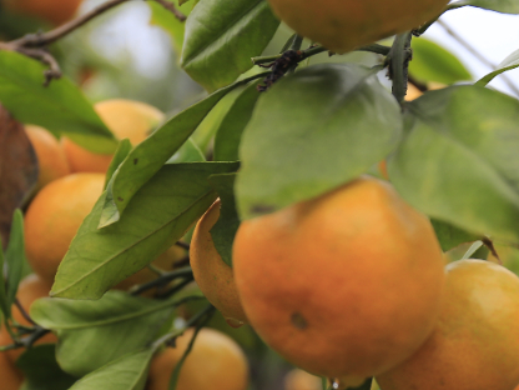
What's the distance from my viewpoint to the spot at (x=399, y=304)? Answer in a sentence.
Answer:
That's 321 millimeters.
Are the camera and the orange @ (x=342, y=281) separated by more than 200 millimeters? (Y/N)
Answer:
Y
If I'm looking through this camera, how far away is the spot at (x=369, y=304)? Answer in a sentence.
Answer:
Its depth is about 317 millimeters.
